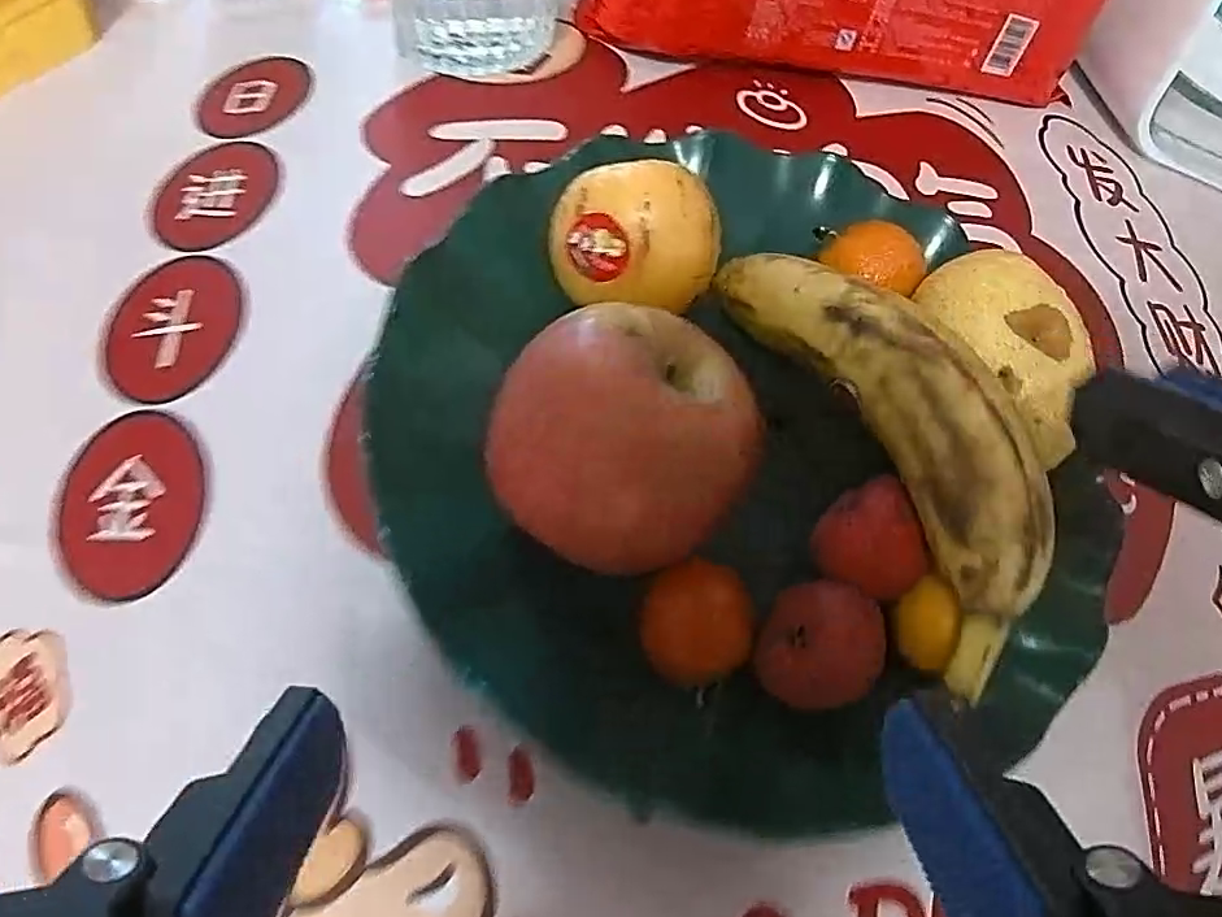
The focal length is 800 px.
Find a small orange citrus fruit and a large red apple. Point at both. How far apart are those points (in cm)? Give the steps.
Small orange citrus fruit: at (696, 624), depth ≈ 19.2 cm
Large red apple: at (622, 442), depth ≈ 17.6 cm
Offset across the image ≈ 4.7 cm
Depth offset = 19.2 - 17.6 = 1.6 cm
Distance = sqrt(offset across the image^2 + depth offset^2) = sqrt(4.7^2 + 1.6^2) = 5.0 cm
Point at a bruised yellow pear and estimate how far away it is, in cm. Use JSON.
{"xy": [1012, 325], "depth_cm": 21.0}
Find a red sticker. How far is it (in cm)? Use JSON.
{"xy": [598, 246], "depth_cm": 22.0}
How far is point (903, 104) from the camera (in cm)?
35.9
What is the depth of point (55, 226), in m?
0.26
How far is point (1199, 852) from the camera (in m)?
0.20
